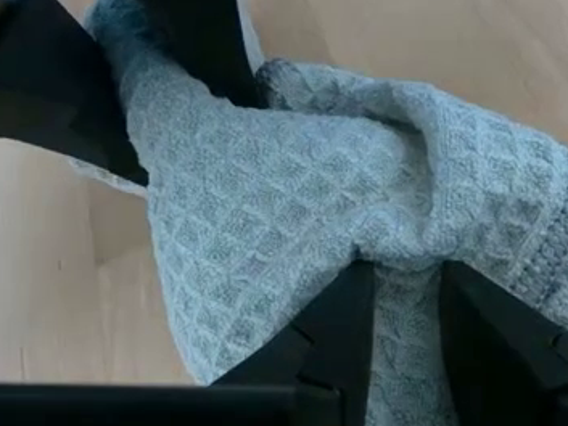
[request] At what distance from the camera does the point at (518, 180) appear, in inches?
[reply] 4.0 in.
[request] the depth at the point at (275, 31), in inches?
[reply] About 7.5 in.
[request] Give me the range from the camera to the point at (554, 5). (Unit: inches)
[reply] Looks like 5.8 in.
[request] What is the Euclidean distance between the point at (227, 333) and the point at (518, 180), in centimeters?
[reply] It's about 6.9 cm.
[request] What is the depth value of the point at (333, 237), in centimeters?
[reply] I'd say 10.8 cm.
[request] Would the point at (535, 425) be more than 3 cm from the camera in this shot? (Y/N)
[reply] Y.
